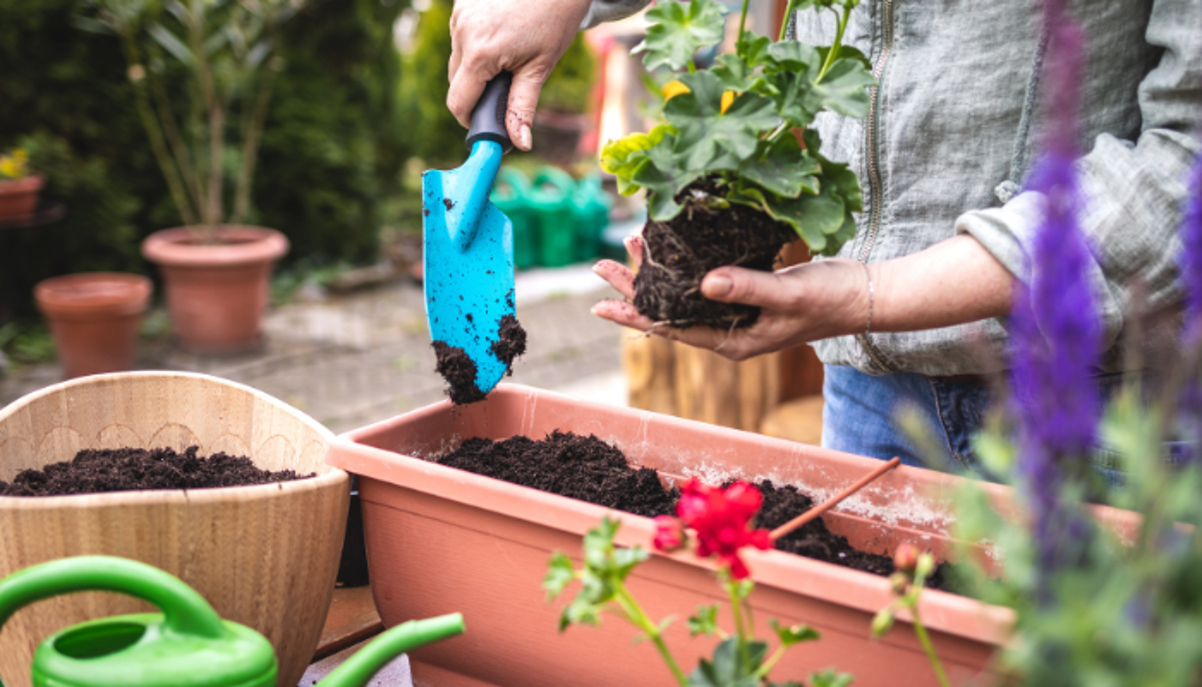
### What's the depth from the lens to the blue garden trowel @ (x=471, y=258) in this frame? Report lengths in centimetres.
99.8

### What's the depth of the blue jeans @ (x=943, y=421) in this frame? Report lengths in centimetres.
99.2

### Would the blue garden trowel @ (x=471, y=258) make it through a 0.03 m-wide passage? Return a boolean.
false

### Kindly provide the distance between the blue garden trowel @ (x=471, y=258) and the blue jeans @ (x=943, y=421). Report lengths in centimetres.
38.4

